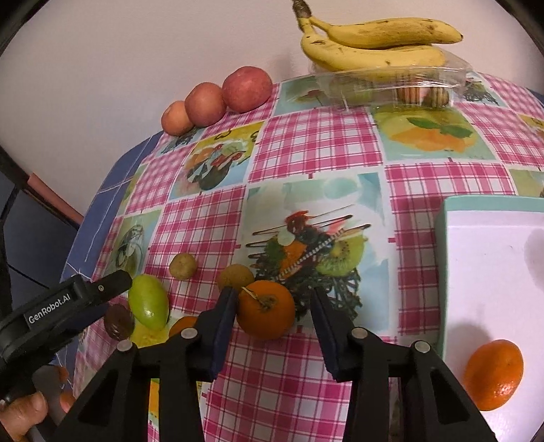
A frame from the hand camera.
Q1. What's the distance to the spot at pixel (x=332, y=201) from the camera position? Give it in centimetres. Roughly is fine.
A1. 16 cm.

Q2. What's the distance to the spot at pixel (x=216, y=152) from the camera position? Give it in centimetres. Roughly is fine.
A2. 26 cm.

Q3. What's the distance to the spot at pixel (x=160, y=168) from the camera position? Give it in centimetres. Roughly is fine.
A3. 32 cm.

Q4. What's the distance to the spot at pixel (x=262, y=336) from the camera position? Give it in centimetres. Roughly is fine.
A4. 11 cm.

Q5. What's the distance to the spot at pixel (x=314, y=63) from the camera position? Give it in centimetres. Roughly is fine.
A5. 19 cm.

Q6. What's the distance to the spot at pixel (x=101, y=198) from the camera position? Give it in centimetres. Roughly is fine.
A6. 45 cm.

